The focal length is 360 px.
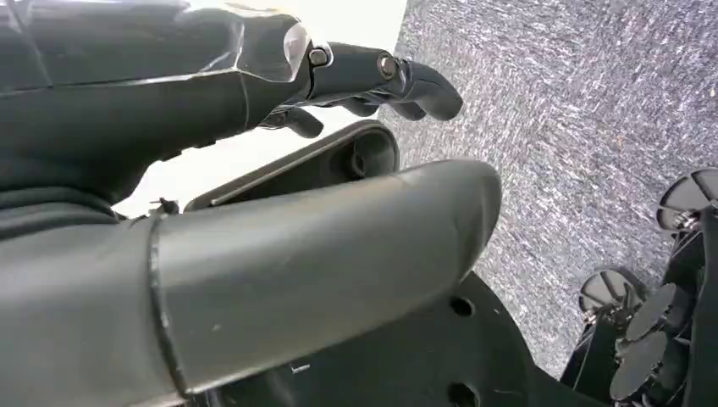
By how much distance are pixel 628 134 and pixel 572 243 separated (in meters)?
0.181

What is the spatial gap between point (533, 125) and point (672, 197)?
236 millimetres

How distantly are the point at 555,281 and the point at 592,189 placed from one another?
16.8 cm

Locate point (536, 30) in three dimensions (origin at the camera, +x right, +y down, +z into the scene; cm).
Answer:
(28.0, -28.5, 58.8)

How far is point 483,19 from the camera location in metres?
0.687

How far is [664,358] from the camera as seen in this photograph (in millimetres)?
208

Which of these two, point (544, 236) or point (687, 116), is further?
point (544, 236)

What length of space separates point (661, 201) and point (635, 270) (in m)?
0.104

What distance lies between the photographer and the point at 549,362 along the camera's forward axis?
2.062ft

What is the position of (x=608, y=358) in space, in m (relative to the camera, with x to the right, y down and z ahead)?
(0.275, 0.173, 0.406)

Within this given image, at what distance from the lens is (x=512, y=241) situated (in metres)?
0.678

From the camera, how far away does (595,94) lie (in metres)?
0.515

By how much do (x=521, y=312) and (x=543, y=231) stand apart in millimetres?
165

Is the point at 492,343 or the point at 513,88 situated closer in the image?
the point at 492,343

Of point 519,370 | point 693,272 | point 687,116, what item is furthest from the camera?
point 687,116

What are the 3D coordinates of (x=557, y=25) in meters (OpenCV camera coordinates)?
(0.298, -0.278, 0.556)

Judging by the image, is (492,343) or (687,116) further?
(687,116)

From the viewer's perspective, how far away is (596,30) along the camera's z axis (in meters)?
0.505

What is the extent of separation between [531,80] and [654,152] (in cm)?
22.7

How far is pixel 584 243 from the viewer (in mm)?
552

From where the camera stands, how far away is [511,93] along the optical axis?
64.6cm

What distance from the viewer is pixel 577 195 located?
0.556 meters

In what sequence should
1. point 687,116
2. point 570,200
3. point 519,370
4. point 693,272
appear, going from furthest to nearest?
point 570,200, point 687,116, point 693,272, point 519,370
